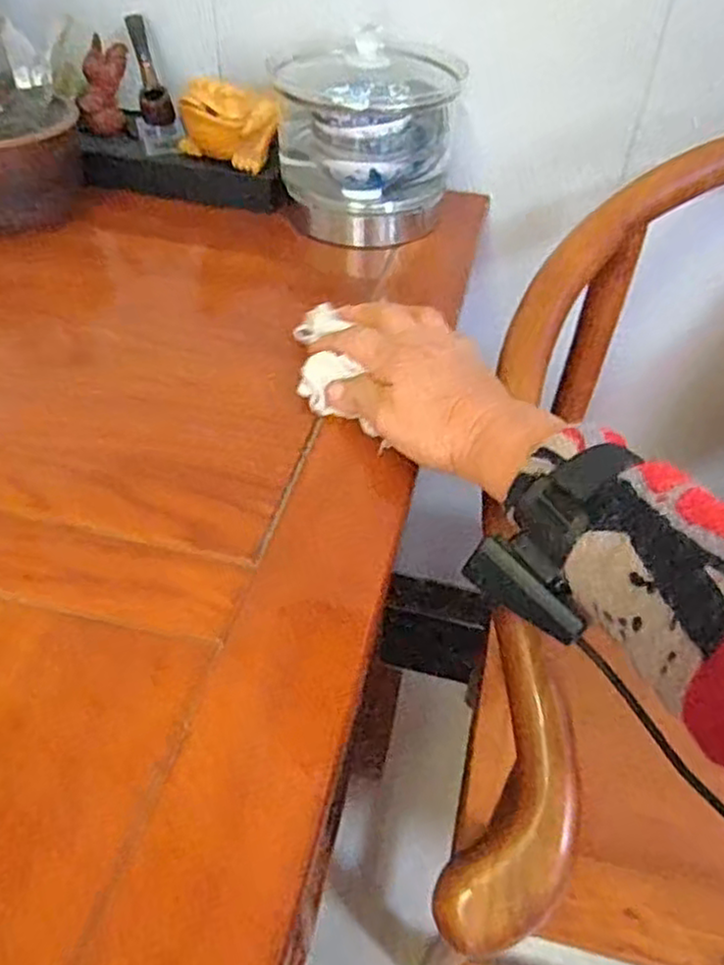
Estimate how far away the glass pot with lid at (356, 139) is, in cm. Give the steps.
Edges: (368, 27), (368, 250)
Real size ≈ 19.4 cm
Size in the image = 250 − 27 = 223 px
Focal length ≈ 720 px
Depth = focal length × real size / size in the image = 720 × 19.4 / 223 = 62.6 cm
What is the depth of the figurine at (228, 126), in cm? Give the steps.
Edges: (177, 104), (276, 135)
Real size ≈ 9.1 cm
Size in the image = √((276 − 177)² + (135 − 104)²) = 104 px
Depth = focal length × real size / size in the image = 720 × 9.1 / 104 = 63.0 cm
